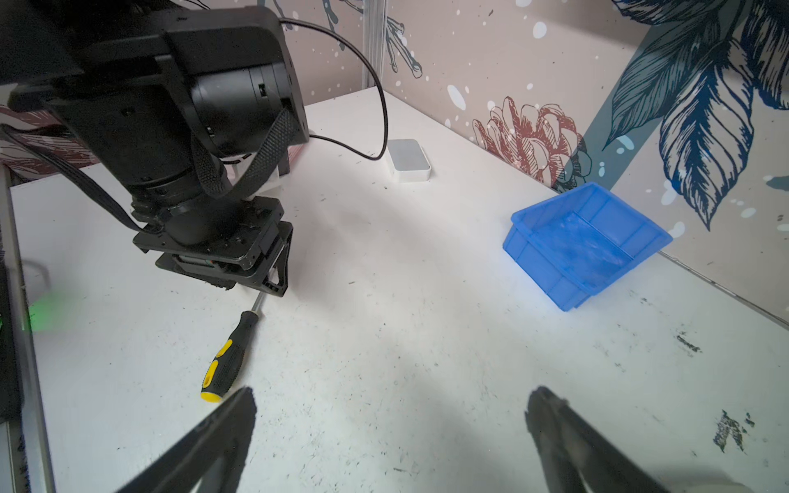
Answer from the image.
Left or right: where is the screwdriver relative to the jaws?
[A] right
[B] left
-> B
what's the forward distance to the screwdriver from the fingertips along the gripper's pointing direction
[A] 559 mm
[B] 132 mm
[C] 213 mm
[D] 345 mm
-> B
